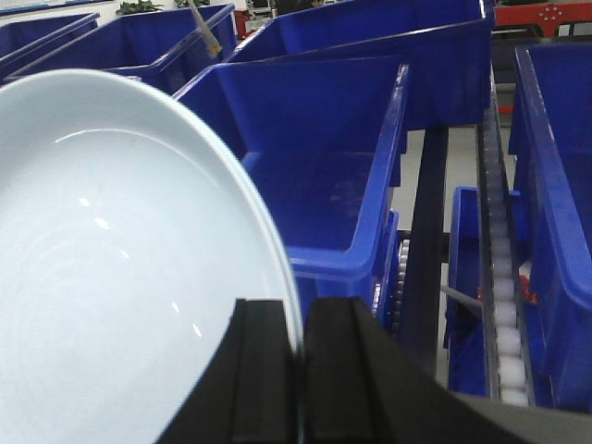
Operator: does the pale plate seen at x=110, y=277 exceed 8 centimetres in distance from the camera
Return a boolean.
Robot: True
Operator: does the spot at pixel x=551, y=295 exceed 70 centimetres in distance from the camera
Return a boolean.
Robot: False
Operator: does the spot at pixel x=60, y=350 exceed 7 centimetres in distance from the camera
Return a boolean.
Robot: True
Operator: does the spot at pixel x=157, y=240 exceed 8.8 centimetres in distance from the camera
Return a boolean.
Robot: True
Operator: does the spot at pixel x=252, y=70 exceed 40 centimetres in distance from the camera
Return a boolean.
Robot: True
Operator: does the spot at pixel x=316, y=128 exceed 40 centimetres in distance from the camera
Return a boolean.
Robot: True
